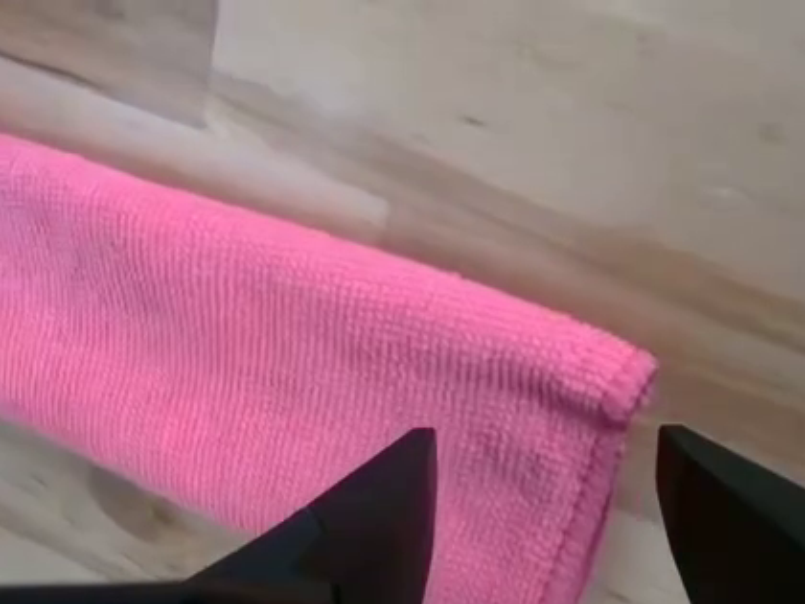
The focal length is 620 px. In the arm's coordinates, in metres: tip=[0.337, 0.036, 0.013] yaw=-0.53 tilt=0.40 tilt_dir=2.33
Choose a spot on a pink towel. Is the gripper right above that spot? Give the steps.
Pink towel: at (217, 346)
Where the gripper would land: (556, 448)
Gap right in the picture: about -0.073 m
Gap up in the picture: about 0.013 m
Picture right, in the arm's axes = (cos(yaw), sin(yaw)) = (cos(-0.53), sin(-0.53)) = (0.863, -0.506)
Picture up, in the arm's axes = (-sin(yaw), cos(yaw)) = (0.506, 0.863)
Move = gap right * picture right + gap up * picture up = -0.073 * (0.863, -0.506) + 0.013 * (0.506, 0.863) = (-0.056, 0.048) m
Goal = tip + move = (0.337, 0.036) + (-0.056, 0.048) = (0.281, 0.084) m
Length of the move = sqrt((-0.056)^2 + 0.048^2) = 0.074 m
Lined up (within 0.02 m)? 0.074 >= 0.02, so no
